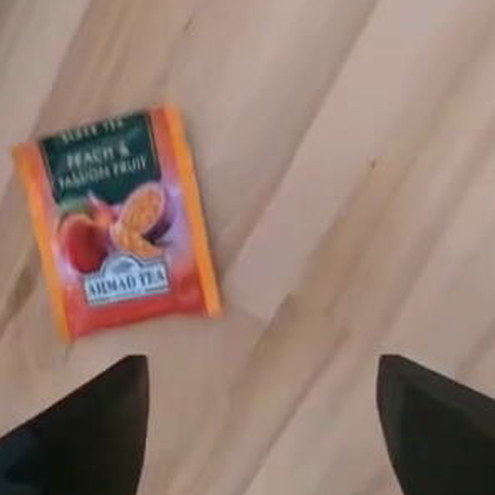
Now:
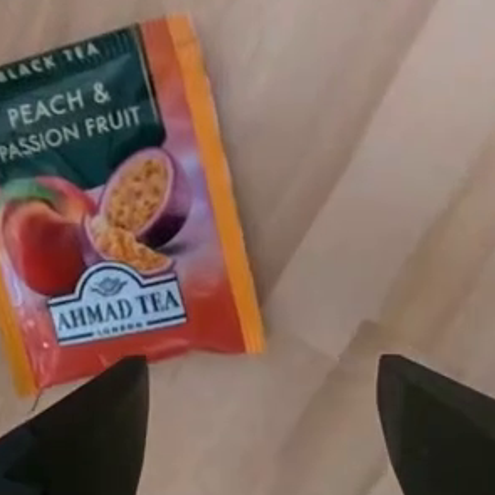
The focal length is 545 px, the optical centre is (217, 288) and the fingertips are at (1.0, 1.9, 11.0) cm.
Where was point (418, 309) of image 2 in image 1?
[322, 285]
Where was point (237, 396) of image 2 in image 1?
[201, 348]
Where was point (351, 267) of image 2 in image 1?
[277, 260]
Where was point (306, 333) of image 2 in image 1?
[248, 304]
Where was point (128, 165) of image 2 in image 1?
[138, 192]
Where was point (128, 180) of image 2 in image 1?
[137, 201]
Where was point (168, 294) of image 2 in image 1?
[158, 272]
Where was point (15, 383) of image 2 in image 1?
[56, 334]
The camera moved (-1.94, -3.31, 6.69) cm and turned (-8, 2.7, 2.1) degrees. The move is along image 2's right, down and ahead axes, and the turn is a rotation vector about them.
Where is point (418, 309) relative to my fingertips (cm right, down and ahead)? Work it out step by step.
Match in image 1: (322, 285)
Lens distortion: small
Without the rotation = (322, 285) rotated by (8, -2.7, -2.1) degrees = (295, 205)
Disparity in x = 295 - 418 = -123 px
Pixels from centre = 295 - 217 = 78 px
Depth = (focal length × move right - pixels from centre × move ahead) / disparity = (545 × (-1.94) - 78 × 6.69) / (-123) = (-1057.3 - 521.82) / (-123) = -1579.12 / (-123) = 12.8 cm
Right of the camera = (x - centre x) × depth / focal length = (418 - 217) × 12.8 / 545 = 4.7 cm
Down from the camera = (y - centre y) × depth / focal length = (309 - 288) × 12.8 / 545 = 0.5 cm
From the fingertips = (right, down, depth) - fingertips = (4.7, 0.5, 12.8) - (1.0, 1.9, 11.0) = (3.7, -1.4, 1.8) cm
Between the fingers? no
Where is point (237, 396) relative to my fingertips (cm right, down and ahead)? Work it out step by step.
Match in image 1: (201, 348)
Lens distortion: small
Without the rotation = (201, 348) rotated by (8, -2.7, -2.1) degrees = (176, 273)
Disparity in y = 273 - 396 = -123 px
Pixels from centre = 273 - 288 = -15 px
Depth = (focal length × move down - pixels from centre × move ahead) / disparity = (545 × (-3.31) - (-15) × 6.69) / (-123) = (-1803.95 - (-100.35)) / (-123) = -1703.6 / (-123) = 13.9 cm
Right of the camera = (x - centre x) × depth / focal length = (237 - 217) × 13.9 / 545 = 0.5 cm
Down from the camera = (y - centre y) × depth / focal length = (396 - 288) × 13.9 / 545 = 2.8 cm
From the fingertips = (right, down, depth) - fingertips = (0.5, 2.8, 13.9) - (1.0, 1.9, 11.0) = (-0.5, 0.9, 2.9) cm
Between the fingers? no
